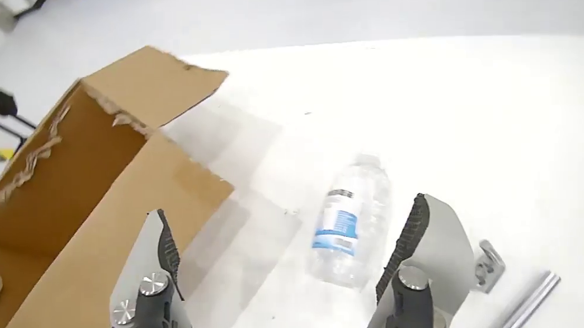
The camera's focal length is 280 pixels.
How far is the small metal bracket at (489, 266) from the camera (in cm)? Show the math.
Real size ≈ 5.0 cm
Edges: (489, 291), (490, 243)
Size in the image = √((490 − 489)² + (291 − 243)²) = 48 px
Depth = focal length × real size / size in the image = 280 × 5.0 / 48 = 29.2 cm
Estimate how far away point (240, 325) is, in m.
0.372
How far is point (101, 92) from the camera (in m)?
0.394
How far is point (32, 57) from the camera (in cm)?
269.3
